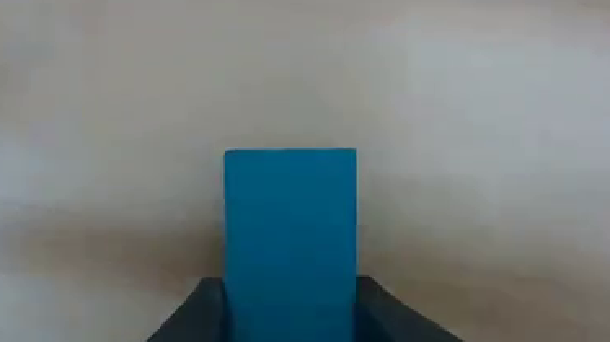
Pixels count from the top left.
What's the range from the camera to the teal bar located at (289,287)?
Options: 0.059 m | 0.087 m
0.087 m
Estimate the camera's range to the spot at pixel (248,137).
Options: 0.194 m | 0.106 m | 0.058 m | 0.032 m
0.106 m
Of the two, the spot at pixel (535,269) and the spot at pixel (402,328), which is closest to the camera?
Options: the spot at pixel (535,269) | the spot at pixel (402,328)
the spot at pixel (402,328)
